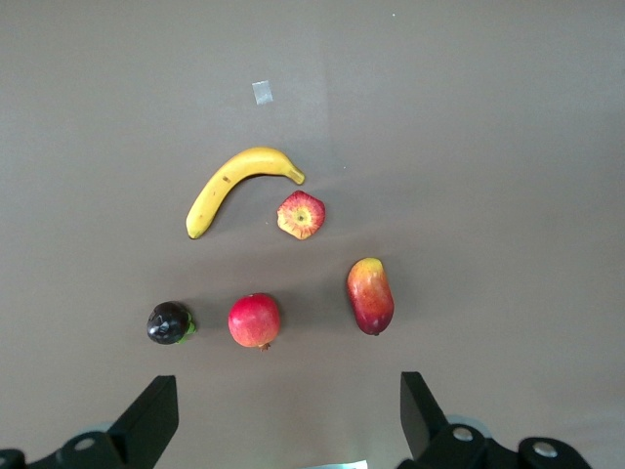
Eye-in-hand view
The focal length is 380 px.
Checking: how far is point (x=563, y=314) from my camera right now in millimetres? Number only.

642

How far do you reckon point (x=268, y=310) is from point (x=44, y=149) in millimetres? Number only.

402

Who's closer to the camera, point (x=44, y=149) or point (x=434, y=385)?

point (x=44, y=149)

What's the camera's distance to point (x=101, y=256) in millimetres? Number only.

583

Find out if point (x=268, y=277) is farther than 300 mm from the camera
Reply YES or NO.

YES.

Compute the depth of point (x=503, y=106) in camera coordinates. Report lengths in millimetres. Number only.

567

